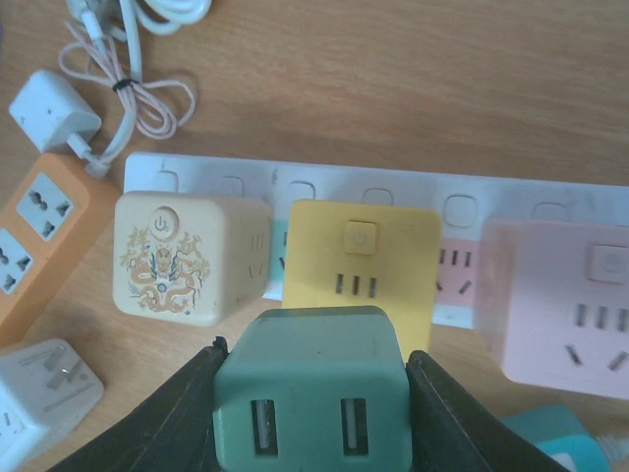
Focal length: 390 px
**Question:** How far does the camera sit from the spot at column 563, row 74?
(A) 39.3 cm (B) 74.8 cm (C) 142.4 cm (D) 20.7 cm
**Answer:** D

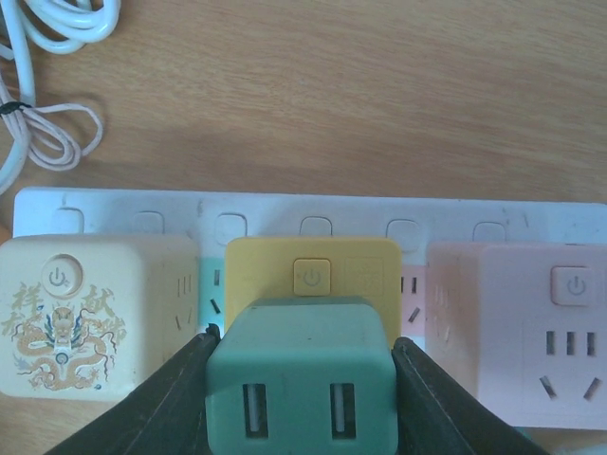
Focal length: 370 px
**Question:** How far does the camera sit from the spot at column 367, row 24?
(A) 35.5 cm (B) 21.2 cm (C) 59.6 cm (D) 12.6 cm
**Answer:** B

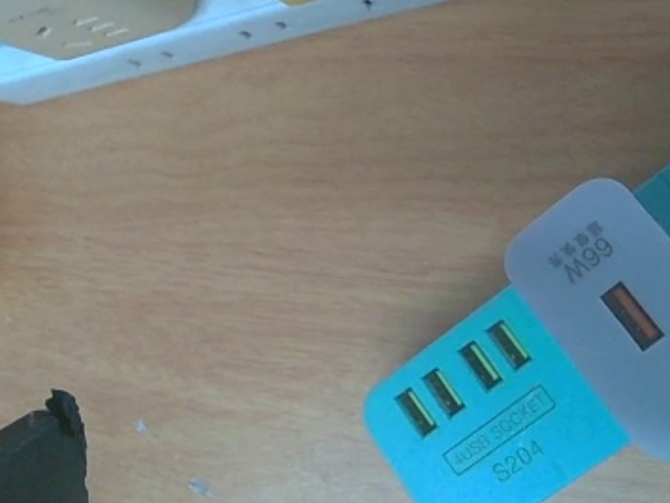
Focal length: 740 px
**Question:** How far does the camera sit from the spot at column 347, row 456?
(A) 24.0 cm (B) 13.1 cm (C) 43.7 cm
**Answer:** A

